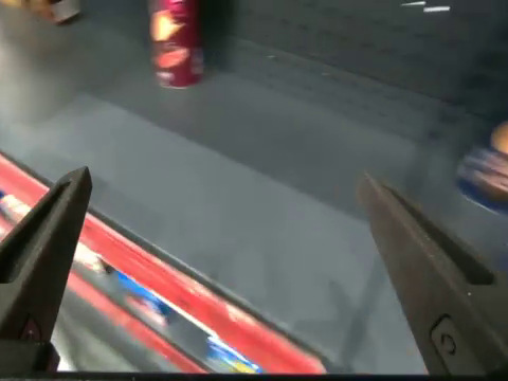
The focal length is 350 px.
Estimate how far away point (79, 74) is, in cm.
46.0
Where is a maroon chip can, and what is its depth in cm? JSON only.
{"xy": [176, 42], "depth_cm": 42.0}
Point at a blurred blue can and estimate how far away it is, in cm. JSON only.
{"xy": [500, 174], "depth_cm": 33.8}
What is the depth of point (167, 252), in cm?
31.1
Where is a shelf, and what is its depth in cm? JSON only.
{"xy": [267, 138], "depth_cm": 38.9}
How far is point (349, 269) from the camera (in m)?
0.299
